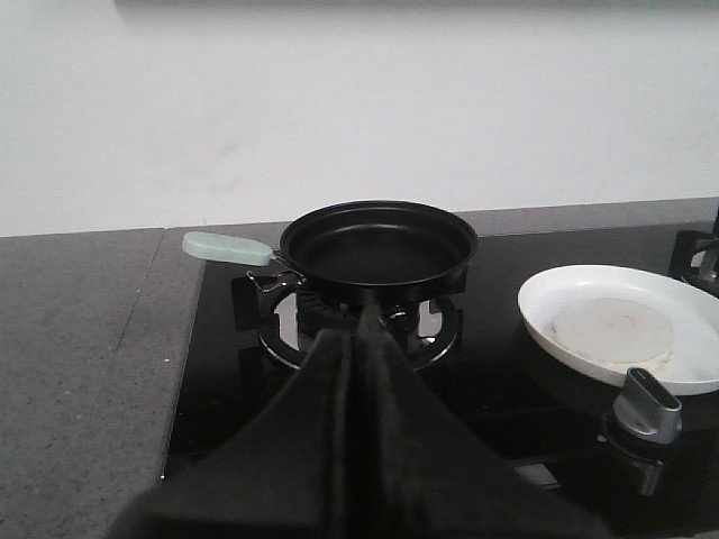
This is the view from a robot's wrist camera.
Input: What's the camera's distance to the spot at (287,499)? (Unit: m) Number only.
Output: 0.058
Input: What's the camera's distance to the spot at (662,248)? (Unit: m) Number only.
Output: 0.660
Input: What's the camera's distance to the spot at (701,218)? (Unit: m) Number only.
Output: 0.764
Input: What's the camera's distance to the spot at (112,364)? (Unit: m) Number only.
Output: 0.454
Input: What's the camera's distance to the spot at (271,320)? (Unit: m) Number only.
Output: 0.473
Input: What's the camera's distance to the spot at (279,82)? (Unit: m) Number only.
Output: 0.664
